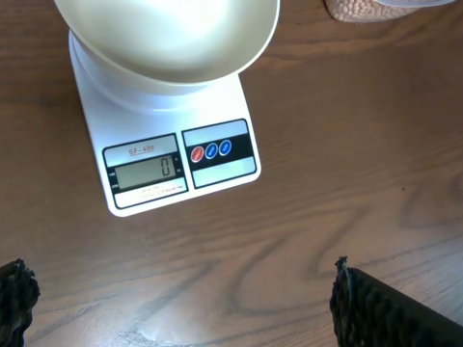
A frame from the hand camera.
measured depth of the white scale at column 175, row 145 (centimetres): 28.7
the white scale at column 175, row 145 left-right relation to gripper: left
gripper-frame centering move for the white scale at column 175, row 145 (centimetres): left by 1.1, then down by 3.1
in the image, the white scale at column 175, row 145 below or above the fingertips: above
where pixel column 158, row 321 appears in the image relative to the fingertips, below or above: below
